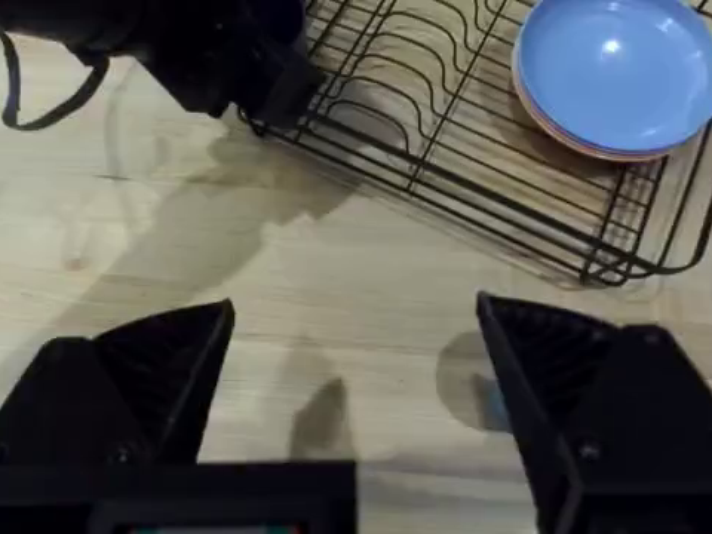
Input: How far away does the point at [291, 272] sit from the point where this was shot? I need it in cm. Format: JSON
Output: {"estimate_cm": 45.7}
Input: Depth estimate for the point at [457, 57], please. I need it in cm. Format: JSON
Output: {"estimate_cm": 53.3}
Input: Find the depth of the point at [594, 260]. I need it in cm. Format: JSON
Output: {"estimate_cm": 45.0}
Input: How far does the point at [291, 272] sit from the point at [491, 109]? I need it in cm. Format: JSON
Output: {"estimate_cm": 24.5}
Input: depth of the point at [165, 189]
I need it in cm. Format: JSON
Output: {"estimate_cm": 48.0}
Input: From the camera, how far is the point at [628, 217]? I need it in cm. Format: JSON
Output: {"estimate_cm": 47.8}
